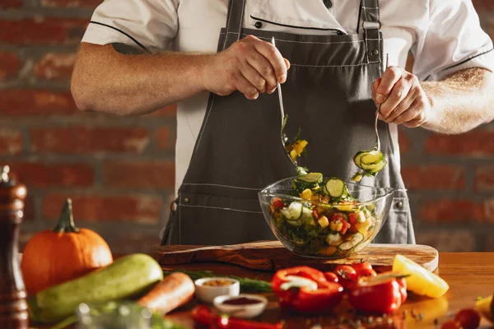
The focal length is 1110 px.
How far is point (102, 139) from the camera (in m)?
2.670
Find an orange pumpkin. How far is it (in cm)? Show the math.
Location: (62, 254)
Endpoints: (22, 274), (99, 235)
Size in the image = sqrt((99 - 22)^2 + (274 - 235)^2) = 86 px
True size: about 12.1 cm
Distance = focal length * true size / size in the image = 1110 * 12.1 / 86 = 156.2 cm
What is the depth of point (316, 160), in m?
2.128
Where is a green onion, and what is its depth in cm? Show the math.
Location: (243, 281)
Endpoints: (163, 271), (271, 288)
Size in the image = sqrt((271 - 163)^2 + (288 - 271)^2) = 109 px
True size: about 16.2 cm
Distance = focal length * true size / size in the image = 1110 * 16.2 / 109 = 165.0 cm
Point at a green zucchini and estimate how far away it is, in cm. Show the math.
Location: (97, 288)
Endpoints: (30, 311), (160, 266)
Size in the image = sqrt((160 - 30)^2 + (311 - 266)^2) = 138 px
True size: about 18.5 cm
Distance = focal length * true size / size in the image = 1110 * 18.5 / 138 = 148.8 cm
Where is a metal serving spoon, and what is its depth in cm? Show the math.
Location: (282, 114)
Endpoints: (272, 37), (295, 165)
Size in the image = sqrt((295 - 272)^2 + (165 - 37)^2) = 130 px
True size: about 24.3 cm
Distance = focal length * true size / size in the image = 1110 * 24.3 / 130 = 207.5 cm
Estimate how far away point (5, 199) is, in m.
1.382
